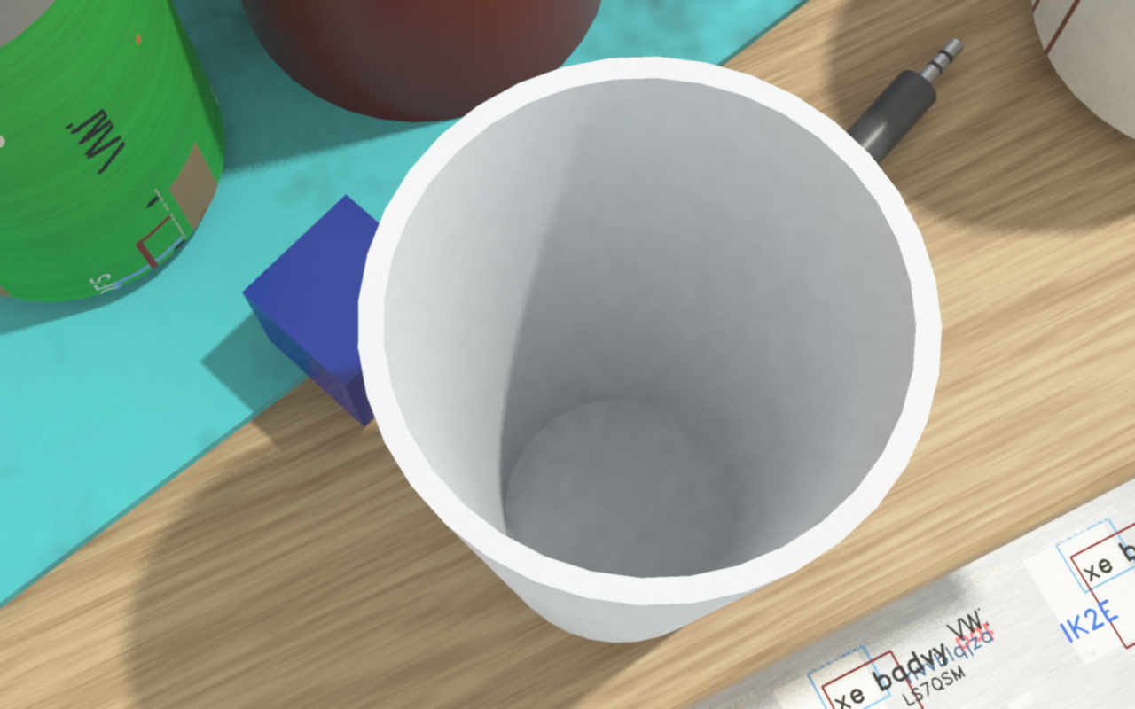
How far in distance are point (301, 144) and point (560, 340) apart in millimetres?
83

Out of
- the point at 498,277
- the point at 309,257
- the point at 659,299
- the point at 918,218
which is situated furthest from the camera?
the point at 918,218

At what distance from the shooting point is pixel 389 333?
17.7 centimetres

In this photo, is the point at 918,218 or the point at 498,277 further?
the point at 918,218

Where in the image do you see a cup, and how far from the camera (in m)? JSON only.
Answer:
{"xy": [648, 338], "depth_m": 0.255}

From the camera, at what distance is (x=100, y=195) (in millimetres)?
252

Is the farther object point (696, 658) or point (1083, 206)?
point (1083, 206)

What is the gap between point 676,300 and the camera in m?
0.239

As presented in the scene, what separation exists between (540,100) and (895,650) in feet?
2.721

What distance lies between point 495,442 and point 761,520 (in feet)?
0.158

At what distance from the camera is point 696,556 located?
27.1 cm

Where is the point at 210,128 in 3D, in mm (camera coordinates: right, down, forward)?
(-69, -44, 281)

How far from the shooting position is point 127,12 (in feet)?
0.755

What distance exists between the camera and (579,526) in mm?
273

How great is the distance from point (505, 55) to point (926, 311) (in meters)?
0.134

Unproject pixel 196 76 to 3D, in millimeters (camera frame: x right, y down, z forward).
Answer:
(-69, -52, 271)

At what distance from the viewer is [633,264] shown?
0.756 ft

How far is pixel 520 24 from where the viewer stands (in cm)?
27.8
